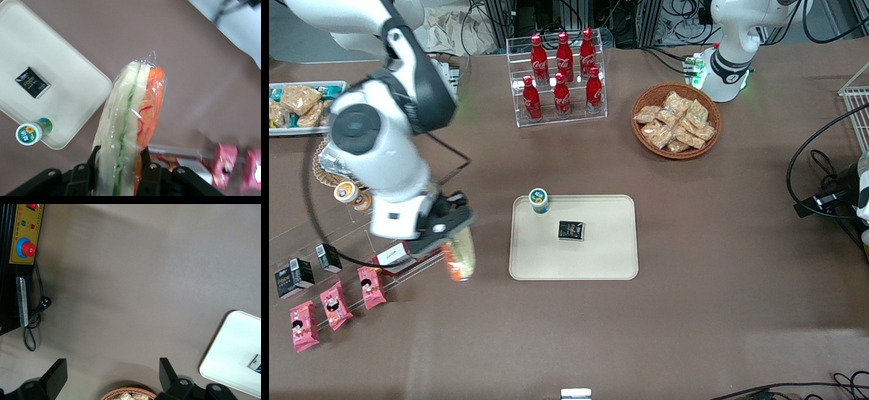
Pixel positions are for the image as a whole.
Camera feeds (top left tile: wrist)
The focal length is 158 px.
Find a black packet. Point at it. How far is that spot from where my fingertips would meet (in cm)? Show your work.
Where the fingertips would meet: at (122, 152), depth: about 15.5 cm
Black packet: at (33, 82), depth: about 42.2 cm
Ahead = object depth - fingertip depth = 42.2 - 15.5 = 26.7 cm
Right of the fingertips: about -26.0 cm
Down from the fingertips: about -9.4 cm
Straight-line distance = sqrt(ahead^2 + right^2 + down^2) = sqrt(26.7^2 + (-26.0)^2 + (-9.4)^2) = 38.4 cm
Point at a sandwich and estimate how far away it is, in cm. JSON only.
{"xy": [129, 122], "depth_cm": 14.1}
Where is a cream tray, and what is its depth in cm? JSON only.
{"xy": [69, 102], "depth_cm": 46.1}
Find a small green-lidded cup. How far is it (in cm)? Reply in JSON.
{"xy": [29, 134], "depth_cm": 37.7}
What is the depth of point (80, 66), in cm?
45.6
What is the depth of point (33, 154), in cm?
46.4
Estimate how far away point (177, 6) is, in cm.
46.9
